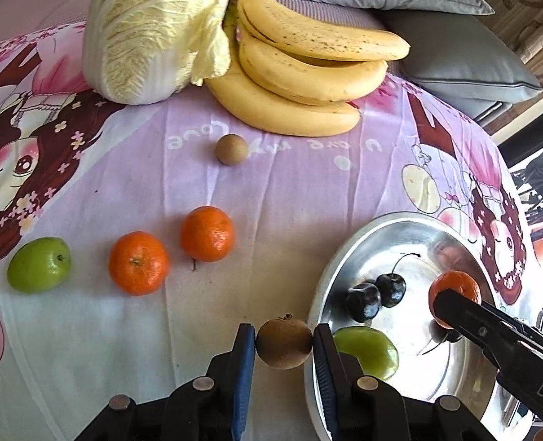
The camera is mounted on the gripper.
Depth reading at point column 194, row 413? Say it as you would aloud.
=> two inches
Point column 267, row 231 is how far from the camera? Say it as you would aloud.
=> eight inches
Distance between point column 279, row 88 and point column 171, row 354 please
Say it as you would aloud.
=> nine inches
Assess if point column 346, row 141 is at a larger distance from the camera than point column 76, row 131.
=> yes
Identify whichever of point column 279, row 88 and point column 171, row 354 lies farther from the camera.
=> point column 279, row 88
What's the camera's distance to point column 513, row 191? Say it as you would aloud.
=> fourteen inches
